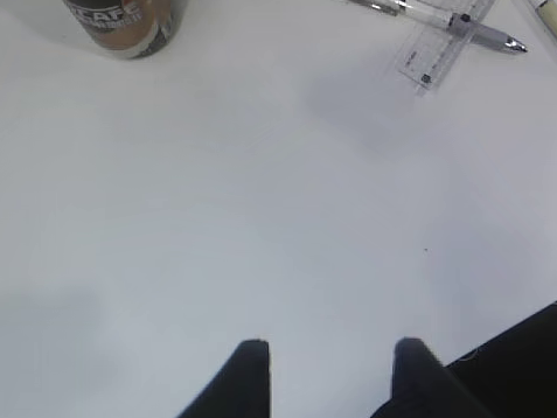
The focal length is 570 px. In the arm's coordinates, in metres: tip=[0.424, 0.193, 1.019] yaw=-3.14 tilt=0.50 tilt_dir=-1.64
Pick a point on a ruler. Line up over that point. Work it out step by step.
Ruler: at (427, 61)
Where the gripper would land: (311, 329)
Gap right in the image: about 0.076 m
Gap up in the image: about 0.178 m
Image right, in the arm's axes = (cos(yaw), sin(yaw)) = (cos(-3.14), sin(-3.14)) = (-1.000, -0.002)
Image up, in the arm's axes = (-sin(yaw), cos(yaw)) = (0.002, -1.000)
Move = gap right * image right + gap up * image up = 0.076 * (-1.000, -0.002) + 0.178 * (0.002, -1.000) = (-0.076, -0.178) m
New position = tip + move = (0.424, 0.193) + (-0.076, -0.178) = (0.348, 0.015) m
Length of the move = sqrt((-0.076)^2 + (-0.178)^2) = 0.194 m
Lined up before the move (within 0.02 m)? 0.194 >= 0.02, so no
